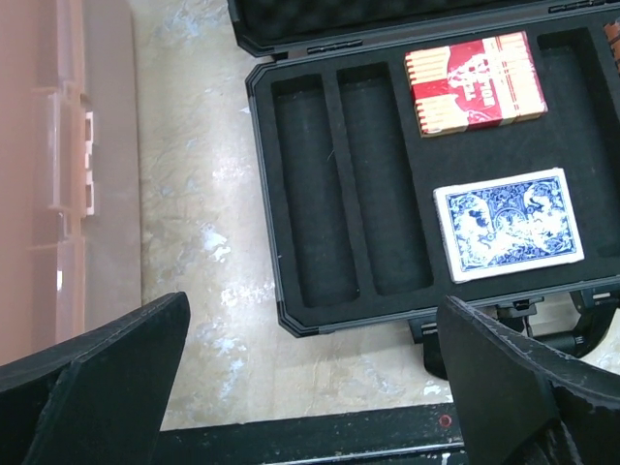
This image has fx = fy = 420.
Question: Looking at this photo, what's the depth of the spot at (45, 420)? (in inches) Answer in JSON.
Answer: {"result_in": 3.0}

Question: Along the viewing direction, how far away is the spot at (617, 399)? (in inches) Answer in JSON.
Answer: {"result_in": 2.3}

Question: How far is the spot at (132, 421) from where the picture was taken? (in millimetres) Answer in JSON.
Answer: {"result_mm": 108}

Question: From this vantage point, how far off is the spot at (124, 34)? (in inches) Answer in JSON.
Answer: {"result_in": 14.6}

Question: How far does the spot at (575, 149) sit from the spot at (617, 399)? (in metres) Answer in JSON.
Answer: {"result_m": 0.312}

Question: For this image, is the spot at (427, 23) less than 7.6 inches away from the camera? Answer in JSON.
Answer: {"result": false}

